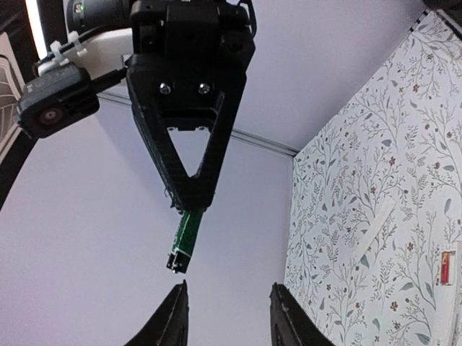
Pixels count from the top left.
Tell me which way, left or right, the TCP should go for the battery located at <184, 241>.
Left
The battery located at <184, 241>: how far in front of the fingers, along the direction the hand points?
2.4 cm
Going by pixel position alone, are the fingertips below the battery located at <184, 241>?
Yes
